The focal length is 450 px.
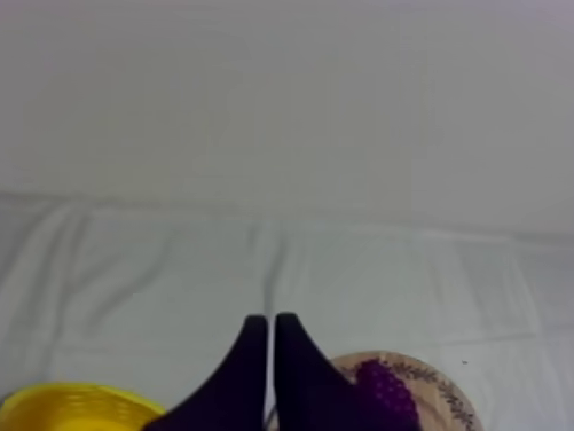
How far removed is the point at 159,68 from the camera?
0.488 m

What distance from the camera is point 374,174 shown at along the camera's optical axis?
63.0cm

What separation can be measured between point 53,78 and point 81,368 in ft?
1.207

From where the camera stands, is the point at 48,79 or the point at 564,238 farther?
the point at 564,238

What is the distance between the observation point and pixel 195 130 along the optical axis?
0.556 m

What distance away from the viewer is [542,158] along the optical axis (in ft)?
2.089

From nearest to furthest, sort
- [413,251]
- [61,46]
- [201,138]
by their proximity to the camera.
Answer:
[61,46]
[201,138]
[413,251]

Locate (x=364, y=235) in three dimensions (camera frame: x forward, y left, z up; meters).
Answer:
(0.717, -0.127, -0.032)

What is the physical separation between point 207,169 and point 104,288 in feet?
0.725

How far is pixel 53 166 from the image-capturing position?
1.934 feet

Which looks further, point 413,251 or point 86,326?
point 413,251

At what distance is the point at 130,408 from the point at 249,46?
417 millimetres

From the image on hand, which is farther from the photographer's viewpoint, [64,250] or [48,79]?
[64,250]

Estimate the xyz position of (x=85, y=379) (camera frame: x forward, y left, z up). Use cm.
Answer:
(48.4, 24.9, -20.6)

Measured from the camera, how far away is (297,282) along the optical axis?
645 millimetres

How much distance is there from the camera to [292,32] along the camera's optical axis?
1.566ft

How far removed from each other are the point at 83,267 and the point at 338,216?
15.43 inches

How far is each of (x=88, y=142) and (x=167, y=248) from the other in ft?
0.632

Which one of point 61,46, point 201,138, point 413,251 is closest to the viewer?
point 61,46

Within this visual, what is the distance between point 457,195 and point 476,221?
8.9 cm

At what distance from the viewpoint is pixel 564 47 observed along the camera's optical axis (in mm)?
492

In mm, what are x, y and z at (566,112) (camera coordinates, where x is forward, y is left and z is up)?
(571, -433, 157)

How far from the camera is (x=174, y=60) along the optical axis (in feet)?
1.588
